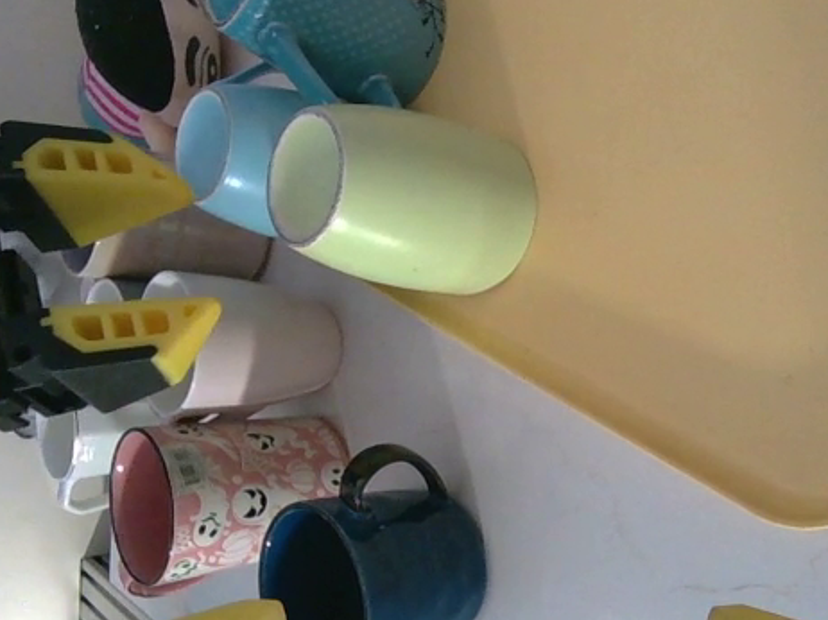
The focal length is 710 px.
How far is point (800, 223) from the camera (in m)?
0.26
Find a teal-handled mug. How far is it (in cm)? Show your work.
Pixel: (352, 24)
Opposite edges: (221, 29), (443, 29)
Apparent size = 443 - 221 = 222 px
Real size ≈ 11.3 cm
Distance = focal length × real size / apparent size = 710 × 11.3 / 222 = 36.1 cm
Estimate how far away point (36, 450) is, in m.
0.73
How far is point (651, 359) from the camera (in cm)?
29.8
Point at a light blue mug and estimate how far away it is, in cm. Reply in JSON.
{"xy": [232, 124], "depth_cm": 33.0}
